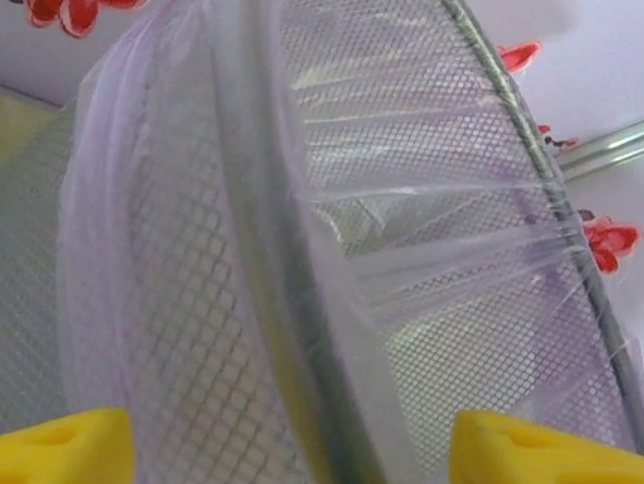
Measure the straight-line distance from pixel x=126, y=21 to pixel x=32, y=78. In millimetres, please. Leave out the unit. 84
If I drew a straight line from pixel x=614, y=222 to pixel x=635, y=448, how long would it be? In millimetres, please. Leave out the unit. 474
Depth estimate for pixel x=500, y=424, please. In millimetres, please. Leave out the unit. 85
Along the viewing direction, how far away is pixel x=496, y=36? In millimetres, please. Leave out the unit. 480
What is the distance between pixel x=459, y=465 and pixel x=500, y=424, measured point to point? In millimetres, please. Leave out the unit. 11
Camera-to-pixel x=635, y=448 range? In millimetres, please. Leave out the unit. 316
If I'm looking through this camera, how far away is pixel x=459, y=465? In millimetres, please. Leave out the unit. 91
